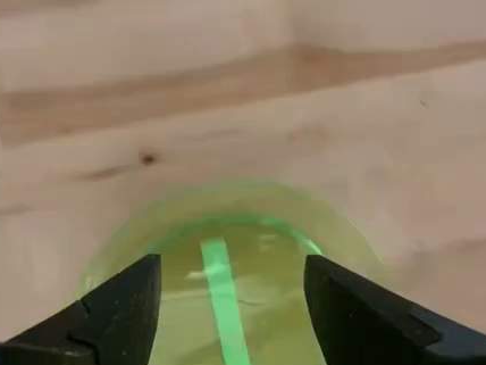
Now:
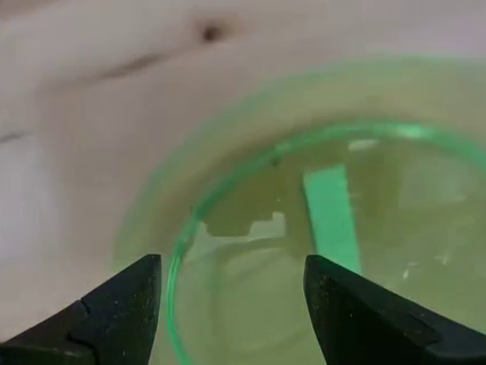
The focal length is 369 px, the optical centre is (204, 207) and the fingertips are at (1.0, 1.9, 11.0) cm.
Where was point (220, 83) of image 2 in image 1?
[152, 187]
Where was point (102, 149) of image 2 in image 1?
[77, 222]
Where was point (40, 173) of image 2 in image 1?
[34, 235]
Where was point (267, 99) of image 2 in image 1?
[179, 198]
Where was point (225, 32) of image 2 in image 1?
[157, 159]
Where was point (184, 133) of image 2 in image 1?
[128, 215]
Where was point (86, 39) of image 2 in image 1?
[76, 157]
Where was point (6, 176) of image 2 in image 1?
[10, 235]
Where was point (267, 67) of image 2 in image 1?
[180, 180]
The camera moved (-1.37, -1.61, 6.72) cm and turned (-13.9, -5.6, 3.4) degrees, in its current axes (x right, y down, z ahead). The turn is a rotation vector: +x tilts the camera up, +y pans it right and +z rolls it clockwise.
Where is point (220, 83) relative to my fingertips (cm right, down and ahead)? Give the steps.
In image 1: (152, 187)
Lens distortion: small
Corrected for the turn = (152, 187) rotated by (13.9, 5.6, -3.4) degrees = (183, 97)
Disparity in x = 183 − 220 = -37 px
Pixels from centre = 183 − 204 = -21 px
Depth = (focal length × move right − pixels from centre × move ahead) / disparity = (369 × (-1.37) − (-21) × 6.72) / (-37) = (-505.53 − (-141.12)) / (-37) = -364.41 / (-37) = 9.8 cm
Right of the camera = (x − centre x) × depth / focal length = (220 − 204) × 9.8 / 369 = 0.4 cm
Down from the camera = (y − centre y) × depth / focal length = (83 − 207) × 9.8 / 369 = -3.3 cm
From the fingertips = (right, down, depth) − fingertips = (0.4, -3.3, 9.8) − (1.0, 1.9, 11.0) = (-0.6, -5.2, -1.2) cm
Between the fingers? no
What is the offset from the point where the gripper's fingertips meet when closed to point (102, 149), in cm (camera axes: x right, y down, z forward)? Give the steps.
In image 1: (77, 222)
Lens distortion: small, but there's too little parallax to triangulate reliably
Depth by eye ≈ 10.9 cm
Right of the camera = (x − centre x) × depth / focal length = (102 − 204) × 10.9 / 369 = -3.0 cm
Down from the camera = (y − centre y) × depth / focal length = (149 − 207) × 10.9 / 369 = -1.7 cm
From the fingertips = (right, down, depth) − fingertips = (-3.0, -1.7, 10.9) − (1.0, 1.9, 11.0) = (-4.0, -3.6, -0.1) cm
Between the fingers? no
